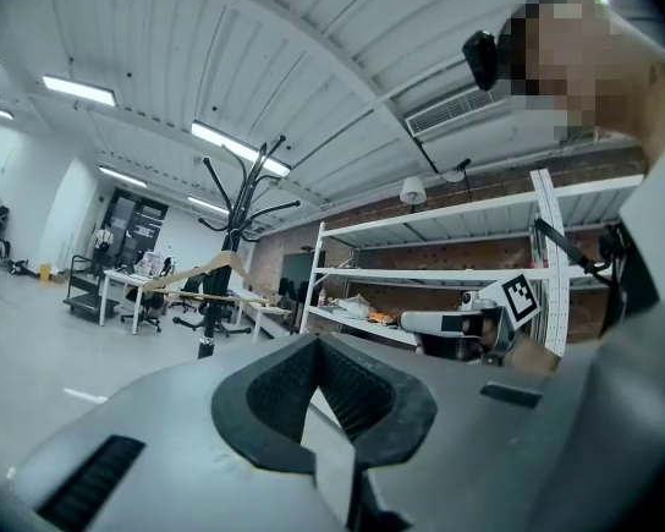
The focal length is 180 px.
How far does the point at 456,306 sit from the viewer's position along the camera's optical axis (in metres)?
1.510

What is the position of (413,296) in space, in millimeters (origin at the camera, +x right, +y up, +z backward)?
(822, -316, -1818)

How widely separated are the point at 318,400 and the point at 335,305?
3.302 ft

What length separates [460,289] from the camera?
4.933 ft

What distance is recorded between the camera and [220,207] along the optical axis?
141.69 inches

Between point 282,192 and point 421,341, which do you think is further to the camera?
point 282,192

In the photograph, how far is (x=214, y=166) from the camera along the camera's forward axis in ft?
8.381

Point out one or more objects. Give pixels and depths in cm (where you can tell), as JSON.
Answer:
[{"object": "rack", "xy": [238, 207], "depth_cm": 56.2}, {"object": "hanger", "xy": [201, 275]}]

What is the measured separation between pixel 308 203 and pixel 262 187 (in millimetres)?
989

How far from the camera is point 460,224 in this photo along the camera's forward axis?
127.7 cm

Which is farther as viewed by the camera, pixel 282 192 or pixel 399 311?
pixel 282 192

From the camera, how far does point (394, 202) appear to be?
2.295 metres

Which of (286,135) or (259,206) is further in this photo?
(259,206)

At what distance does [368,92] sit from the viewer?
3.429 feet

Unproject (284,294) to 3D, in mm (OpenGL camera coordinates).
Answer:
(-770, -463, -2902)

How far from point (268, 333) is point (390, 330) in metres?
3.241

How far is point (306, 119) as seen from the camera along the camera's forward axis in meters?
1.567

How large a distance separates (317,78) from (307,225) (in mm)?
2716
